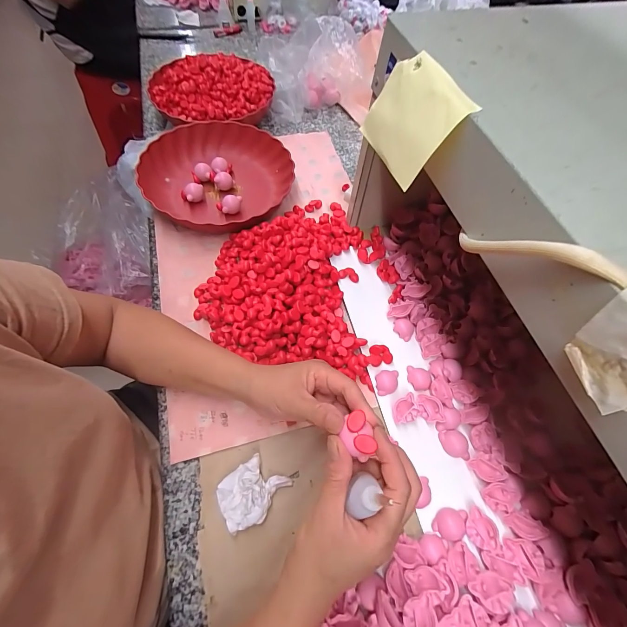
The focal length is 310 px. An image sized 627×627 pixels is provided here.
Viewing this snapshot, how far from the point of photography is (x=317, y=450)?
360 mm

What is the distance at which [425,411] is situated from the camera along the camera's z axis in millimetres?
366

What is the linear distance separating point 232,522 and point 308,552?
0.418ft

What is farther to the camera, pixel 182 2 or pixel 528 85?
pixel 182 2

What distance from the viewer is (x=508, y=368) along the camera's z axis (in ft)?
1.274

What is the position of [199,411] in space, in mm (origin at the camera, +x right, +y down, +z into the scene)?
(-138, 118, 373)

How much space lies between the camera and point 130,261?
1026 mm

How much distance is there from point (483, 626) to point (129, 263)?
115.9 centimetres

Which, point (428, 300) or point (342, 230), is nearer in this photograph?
point (428, 300)

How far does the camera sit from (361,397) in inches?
10.48

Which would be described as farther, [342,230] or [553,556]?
[342,230]

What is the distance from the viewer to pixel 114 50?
3.498ft

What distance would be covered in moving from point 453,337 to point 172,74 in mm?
707

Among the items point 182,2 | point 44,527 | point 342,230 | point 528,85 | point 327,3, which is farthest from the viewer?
point 182,2

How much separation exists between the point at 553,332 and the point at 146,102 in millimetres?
839

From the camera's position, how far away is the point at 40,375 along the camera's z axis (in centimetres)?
22.8

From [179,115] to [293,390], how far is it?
0.591 m

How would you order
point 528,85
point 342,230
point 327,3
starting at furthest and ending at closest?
point 327,3 → point 342,230 → point 528,85

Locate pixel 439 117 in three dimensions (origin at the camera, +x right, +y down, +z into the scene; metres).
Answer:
(0.093, -0.145, 0.229)

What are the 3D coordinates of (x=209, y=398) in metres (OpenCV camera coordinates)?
(-0.129, 0.105, 0.382)

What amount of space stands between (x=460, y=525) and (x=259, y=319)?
31.6 centimetres

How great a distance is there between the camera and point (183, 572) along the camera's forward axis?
303mm

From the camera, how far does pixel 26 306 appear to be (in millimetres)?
244
